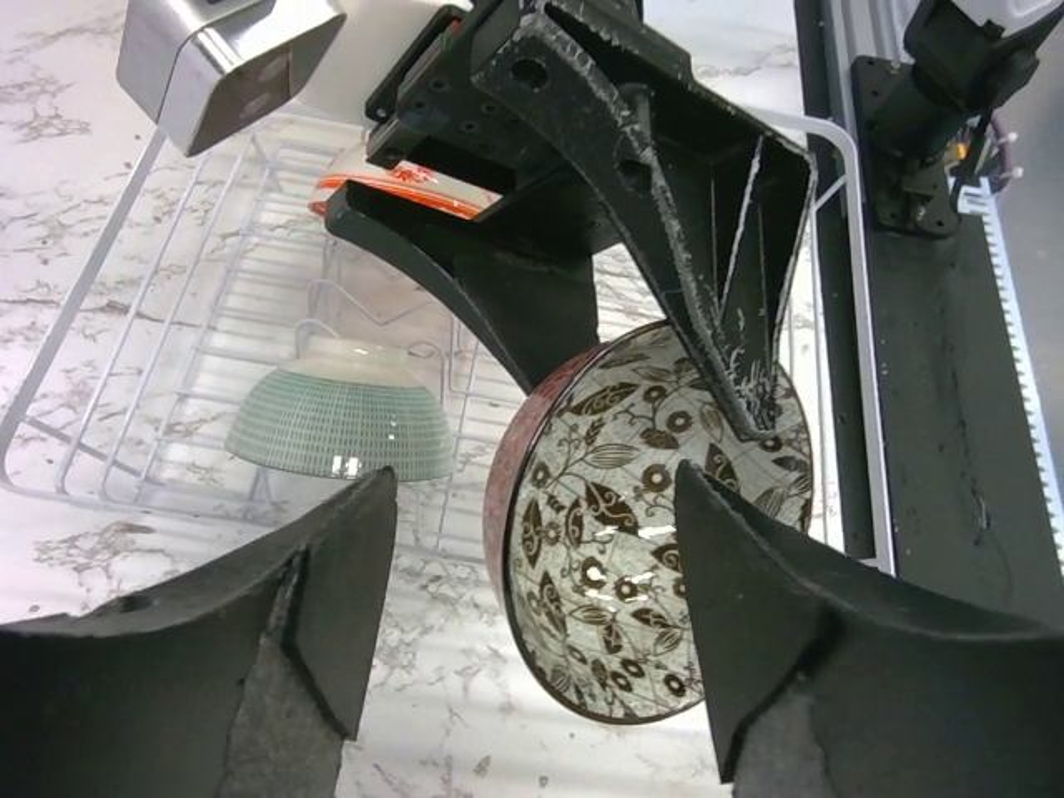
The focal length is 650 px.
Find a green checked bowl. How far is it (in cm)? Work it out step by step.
Position in the image: (341, 411)
Edges: (246, 400), (444, 418)
Span in pixels = sqrt((444 - 246)^2 + (418 - 400)^2) = 199 px
True span ≈ 9.2 cm
Distance = focal length * true span / span in pixels = 650 * 9.2 / 199 = 30.1 cm
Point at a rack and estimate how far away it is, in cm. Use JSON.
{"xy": [211, 273], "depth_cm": 44.5}
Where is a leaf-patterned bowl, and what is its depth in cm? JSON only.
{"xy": [586, 572], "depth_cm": 22.0}
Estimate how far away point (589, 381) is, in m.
0.210
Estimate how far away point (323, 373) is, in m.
0.298
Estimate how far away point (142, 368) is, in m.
0.413
